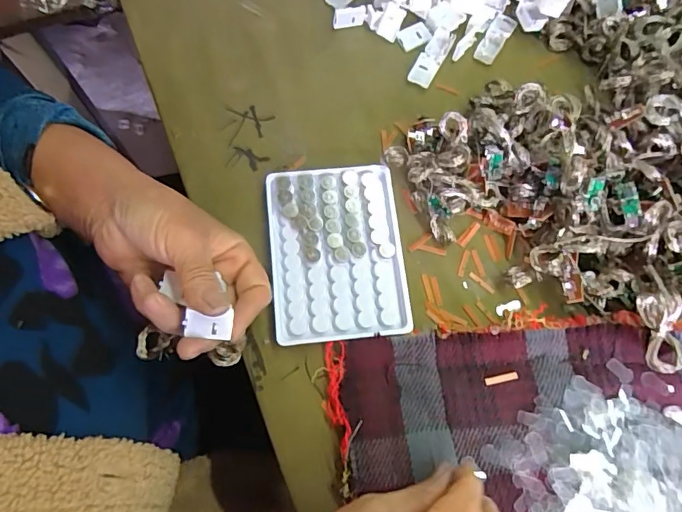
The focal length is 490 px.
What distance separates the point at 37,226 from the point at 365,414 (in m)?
0.236

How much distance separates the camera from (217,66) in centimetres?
41.3

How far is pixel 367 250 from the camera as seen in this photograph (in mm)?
354

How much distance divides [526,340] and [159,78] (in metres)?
0.352

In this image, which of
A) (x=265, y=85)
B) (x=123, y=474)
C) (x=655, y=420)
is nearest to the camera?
(x=123, y=474)

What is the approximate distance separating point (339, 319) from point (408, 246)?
78 mm

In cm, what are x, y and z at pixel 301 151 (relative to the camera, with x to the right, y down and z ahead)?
(-3.1, -8.4, 39.0)

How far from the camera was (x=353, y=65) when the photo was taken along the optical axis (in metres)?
0.419

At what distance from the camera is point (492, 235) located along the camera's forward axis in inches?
14.67

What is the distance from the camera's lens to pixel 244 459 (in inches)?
18.39

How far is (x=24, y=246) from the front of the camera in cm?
29.5

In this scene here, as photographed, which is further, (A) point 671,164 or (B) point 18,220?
(A) point 671,164

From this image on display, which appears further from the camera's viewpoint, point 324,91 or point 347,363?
point 324,91

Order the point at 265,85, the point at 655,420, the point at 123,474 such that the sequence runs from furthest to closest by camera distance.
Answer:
the point at 265,85 > the point at 655,420 > the point at 123,474

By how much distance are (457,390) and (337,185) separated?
0.550 feet

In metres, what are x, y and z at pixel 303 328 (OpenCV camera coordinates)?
(-0.026, 0.050, 0.337)

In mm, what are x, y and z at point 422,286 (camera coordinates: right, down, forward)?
(60, 22, 359)

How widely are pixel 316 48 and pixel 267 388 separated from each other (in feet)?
0.946

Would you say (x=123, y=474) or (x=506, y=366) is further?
(x=506, y=366)

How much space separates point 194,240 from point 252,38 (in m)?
0.227

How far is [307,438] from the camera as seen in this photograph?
0.323m

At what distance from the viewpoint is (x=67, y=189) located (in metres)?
0.309

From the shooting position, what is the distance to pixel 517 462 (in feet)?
1.008
